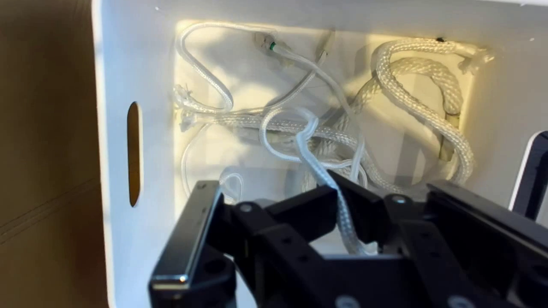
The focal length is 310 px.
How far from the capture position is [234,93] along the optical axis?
37.6 cm

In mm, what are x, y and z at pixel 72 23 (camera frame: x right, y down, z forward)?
(-182, -118, 284)

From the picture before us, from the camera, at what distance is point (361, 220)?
12.4cm

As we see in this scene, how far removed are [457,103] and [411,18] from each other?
0.129 metres

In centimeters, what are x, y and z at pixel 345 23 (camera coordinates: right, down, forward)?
(7.9, -14.3, 34.3)

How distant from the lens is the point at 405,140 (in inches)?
15.59

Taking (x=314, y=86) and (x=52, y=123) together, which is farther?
(x=314, y=86)

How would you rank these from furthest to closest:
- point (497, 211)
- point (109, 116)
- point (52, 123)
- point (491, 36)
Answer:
point (491, 36) → point (52, 123) → point (109, 116) → point (497, 211)

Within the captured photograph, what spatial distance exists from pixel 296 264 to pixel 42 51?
28.5 cm

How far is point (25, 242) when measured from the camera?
248 millimetres

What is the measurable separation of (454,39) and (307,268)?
14.56 inches

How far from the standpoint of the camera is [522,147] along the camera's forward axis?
1.047 ft

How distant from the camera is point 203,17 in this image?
13.84 inches

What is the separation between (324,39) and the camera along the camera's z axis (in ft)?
1.187

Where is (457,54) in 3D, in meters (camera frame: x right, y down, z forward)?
(0.218, -0.118, 0.372)

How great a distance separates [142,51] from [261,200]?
0.228m

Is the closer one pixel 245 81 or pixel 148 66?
pixel 148 66

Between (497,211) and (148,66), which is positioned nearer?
(497,211)

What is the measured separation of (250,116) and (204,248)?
291mm

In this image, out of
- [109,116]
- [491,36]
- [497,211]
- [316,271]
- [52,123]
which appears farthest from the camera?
[491,36]

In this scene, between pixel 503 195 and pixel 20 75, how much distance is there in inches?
18.25

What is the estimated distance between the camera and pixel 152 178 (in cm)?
32.9

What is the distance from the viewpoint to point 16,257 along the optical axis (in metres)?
0.241
